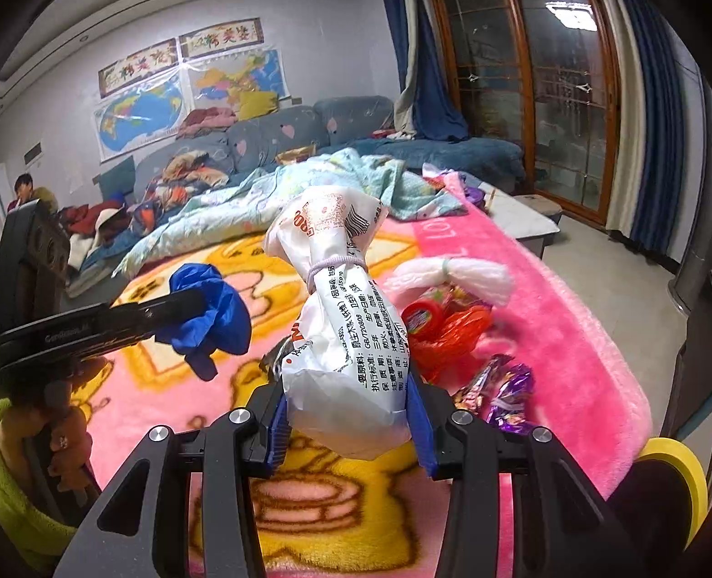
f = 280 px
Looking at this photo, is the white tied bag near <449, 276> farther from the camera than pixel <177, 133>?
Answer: no
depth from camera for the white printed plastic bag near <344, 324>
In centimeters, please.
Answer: Estimated at 11.2 centimeters.
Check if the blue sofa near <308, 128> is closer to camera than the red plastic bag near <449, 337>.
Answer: no
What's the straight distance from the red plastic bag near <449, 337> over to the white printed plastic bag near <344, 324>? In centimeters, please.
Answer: 13.1 centimeters or so.
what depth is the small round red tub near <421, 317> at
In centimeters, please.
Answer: The small round red tub near <421, 317> sits about 22.0 centimeters away.
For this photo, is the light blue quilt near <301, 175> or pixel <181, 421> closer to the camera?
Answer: Pixel <181, 421> is the nearer one.
